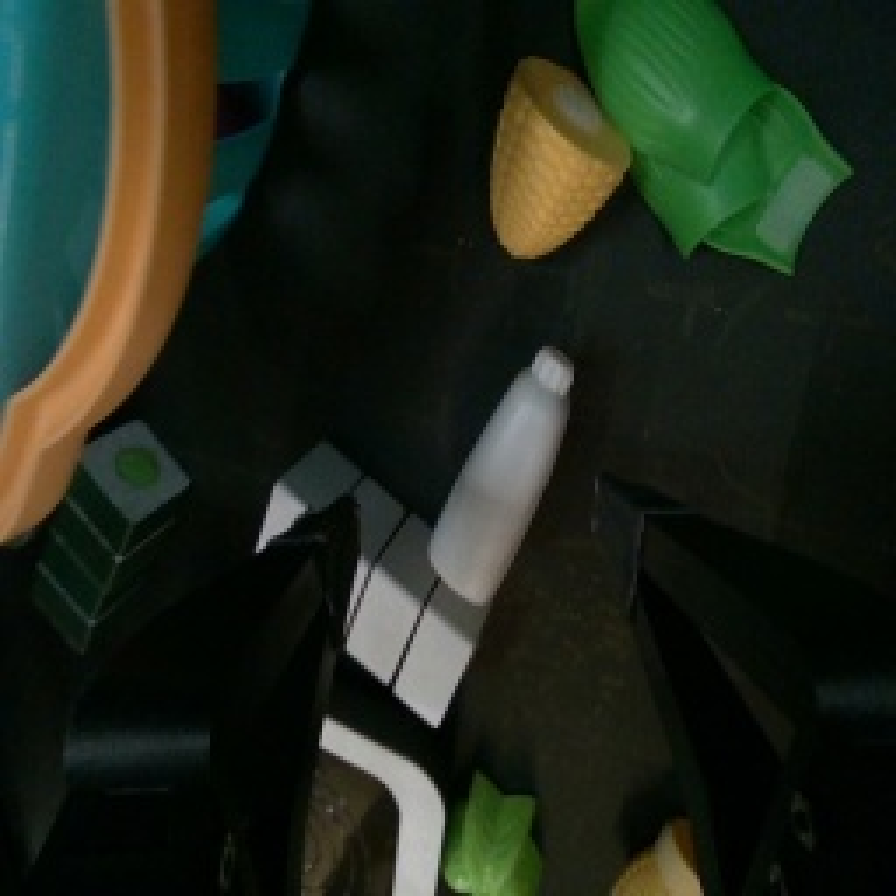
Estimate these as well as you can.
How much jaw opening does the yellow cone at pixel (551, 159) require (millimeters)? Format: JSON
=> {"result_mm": 38}
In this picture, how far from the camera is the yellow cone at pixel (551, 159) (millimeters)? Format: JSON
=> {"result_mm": 150}
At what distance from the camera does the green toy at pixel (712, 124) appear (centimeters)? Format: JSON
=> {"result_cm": 14.9}
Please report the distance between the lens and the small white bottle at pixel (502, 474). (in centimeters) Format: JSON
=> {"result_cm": 17.6}
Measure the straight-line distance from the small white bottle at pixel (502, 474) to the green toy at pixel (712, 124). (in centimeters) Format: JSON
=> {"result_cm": 9.5}
